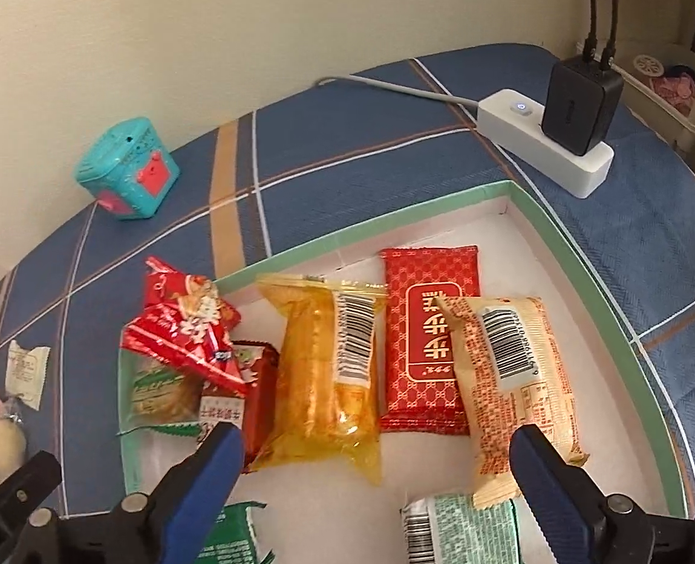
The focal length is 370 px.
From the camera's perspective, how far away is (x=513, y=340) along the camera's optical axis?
0.513 feet

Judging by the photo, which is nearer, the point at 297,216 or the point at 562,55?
the point at 297,216

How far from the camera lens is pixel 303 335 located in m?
0.171

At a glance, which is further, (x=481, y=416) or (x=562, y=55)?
(x=562, y=55)

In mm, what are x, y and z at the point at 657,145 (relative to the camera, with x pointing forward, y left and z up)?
(255, -301, 148)

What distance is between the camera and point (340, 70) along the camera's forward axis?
39.5cm

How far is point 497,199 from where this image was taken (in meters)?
0.233

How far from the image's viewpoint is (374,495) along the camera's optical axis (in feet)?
0.559

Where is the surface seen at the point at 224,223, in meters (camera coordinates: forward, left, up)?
(0.299, 0.103, 0.051)

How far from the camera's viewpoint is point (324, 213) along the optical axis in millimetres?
278

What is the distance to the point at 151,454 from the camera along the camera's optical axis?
0.206 metres

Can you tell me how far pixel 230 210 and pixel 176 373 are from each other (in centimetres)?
15.2

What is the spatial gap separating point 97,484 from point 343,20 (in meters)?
0.503

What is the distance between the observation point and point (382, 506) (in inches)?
6.55

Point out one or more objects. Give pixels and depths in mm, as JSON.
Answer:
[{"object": "orange packet", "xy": [518, 381], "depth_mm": 148}]

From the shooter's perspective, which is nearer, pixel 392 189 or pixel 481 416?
pixel 481 416

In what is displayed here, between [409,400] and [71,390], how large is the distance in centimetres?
29.7

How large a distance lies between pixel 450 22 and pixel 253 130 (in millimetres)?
272
